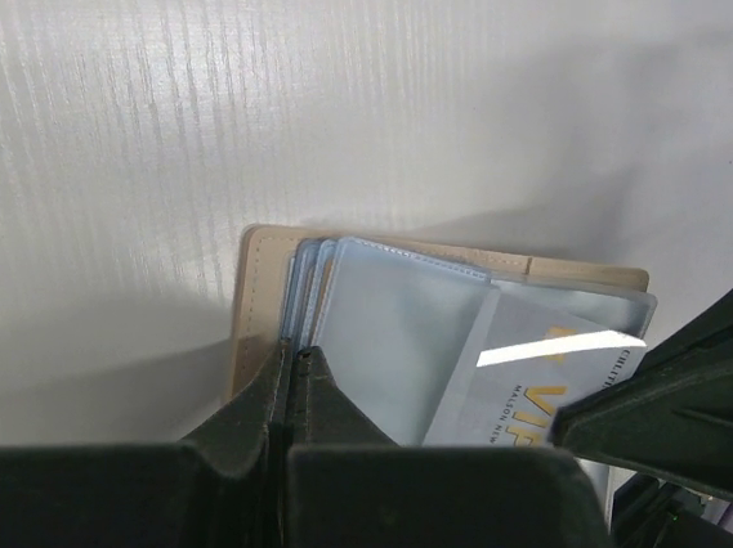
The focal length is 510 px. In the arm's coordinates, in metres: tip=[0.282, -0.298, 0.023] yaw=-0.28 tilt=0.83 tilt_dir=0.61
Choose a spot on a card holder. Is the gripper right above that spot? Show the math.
Card holder: at (399, 313)
Spot straight below the gripper: (283, 346)
Offset right in the image ≈ 0.031 m
Offset up in the image ≈ 0.010 m
Image right, in the arm's axes = (cos(yaw), sin(yaw)) = (cos(-0.28), sin(-0.28)) = (0.961, -0.276)
Image up, in the arm's axes = (-sin(yaw), cos(yaw)) = (0.276, 0.961)
Move = offset right · image right + offset up · image up = 0.031 · (0.961, -0.276) + 0.010 · (0.276, 0.961) = (0.033, 0.001) m
Target = tip + move = (0.282, -0.298) + (0.033, 0.001) = (0.315, -0.297) m
Distance to move = √(0.033² + 0.001²) = 0.033 m
Lined up (within 0.02 m)? 0.033 ≥ 0.02, so no
